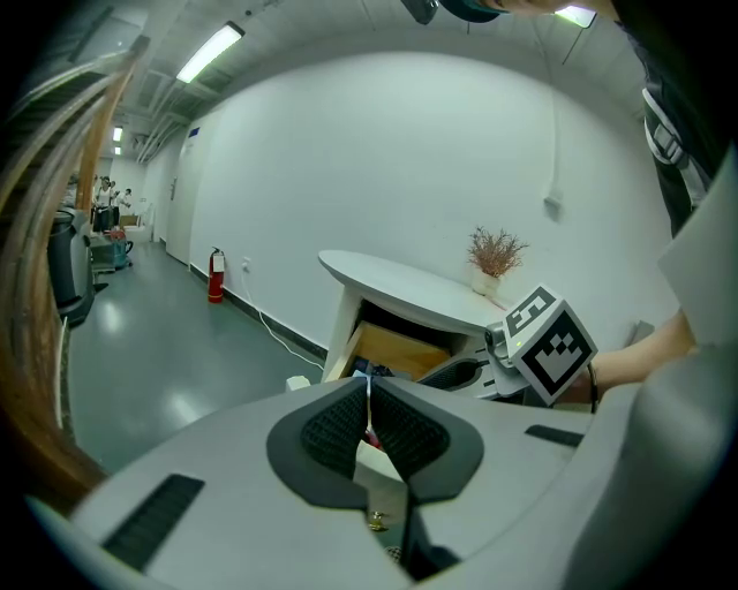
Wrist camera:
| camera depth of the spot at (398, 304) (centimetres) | 23.2 |
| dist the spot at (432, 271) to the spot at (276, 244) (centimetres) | 101.3 |
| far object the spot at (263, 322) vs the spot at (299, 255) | spot at (263, 322) |
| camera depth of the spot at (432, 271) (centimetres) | 81.4 |
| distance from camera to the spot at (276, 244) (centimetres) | 109.6 |
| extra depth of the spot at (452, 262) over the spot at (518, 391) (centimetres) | 66.9 |
